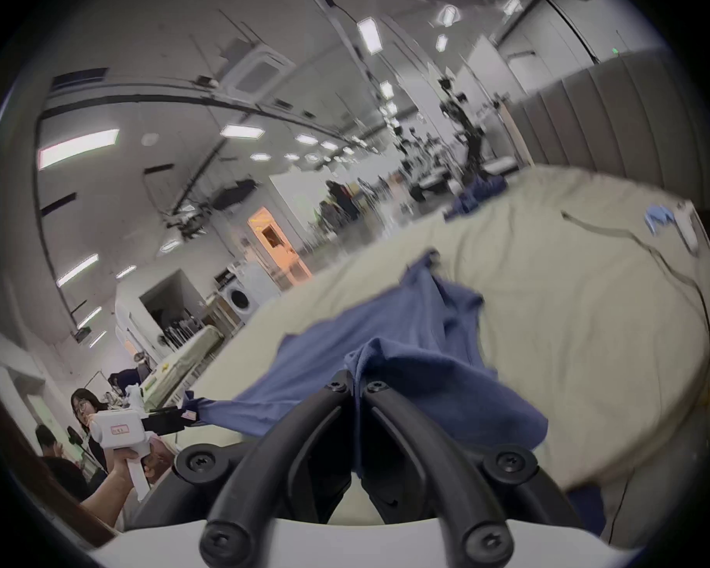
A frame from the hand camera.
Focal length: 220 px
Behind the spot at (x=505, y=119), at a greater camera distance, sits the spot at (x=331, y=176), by 5.7 metres.
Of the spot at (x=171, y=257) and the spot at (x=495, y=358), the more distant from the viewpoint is the spot at (x=171, y=257).
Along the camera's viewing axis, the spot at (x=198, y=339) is 1.6 metres out.
